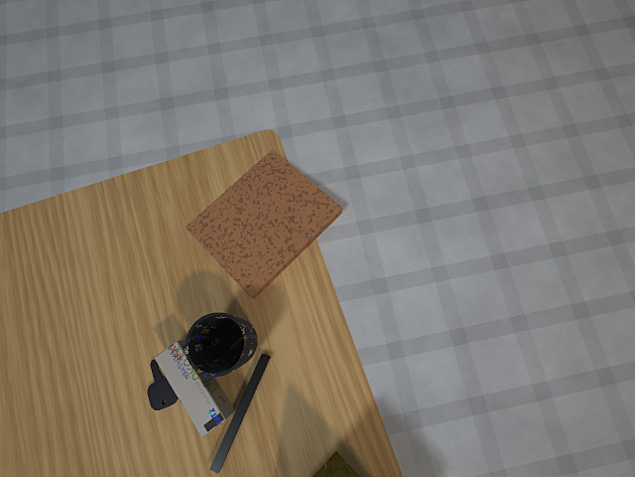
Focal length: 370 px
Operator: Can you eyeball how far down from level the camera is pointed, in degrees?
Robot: 76
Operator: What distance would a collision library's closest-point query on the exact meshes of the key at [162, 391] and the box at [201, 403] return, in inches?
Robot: 0.4
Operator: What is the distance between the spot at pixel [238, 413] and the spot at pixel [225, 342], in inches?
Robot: 2.4
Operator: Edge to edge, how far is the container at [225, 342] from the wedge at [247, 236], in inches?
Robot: 0.8
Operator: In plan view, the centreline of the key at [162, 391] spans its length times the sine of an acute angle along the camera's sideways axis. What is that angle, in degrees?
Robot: 21
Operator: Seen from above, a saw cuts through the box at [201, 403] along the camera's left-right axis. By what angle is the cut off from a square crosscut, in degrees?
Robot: 36
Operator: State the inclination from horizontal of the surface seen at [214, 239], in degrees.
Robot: 10
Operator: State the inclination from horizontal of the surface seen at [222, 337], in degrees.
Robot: 0
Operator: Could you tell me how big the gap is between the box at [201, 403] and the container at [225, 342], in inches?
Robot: 0.3
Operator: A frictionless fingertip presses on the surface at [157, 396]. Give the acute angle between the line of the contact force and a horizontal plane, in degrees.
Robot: 89
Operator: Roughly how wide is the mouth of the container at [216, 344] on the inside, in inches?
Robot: 1.7
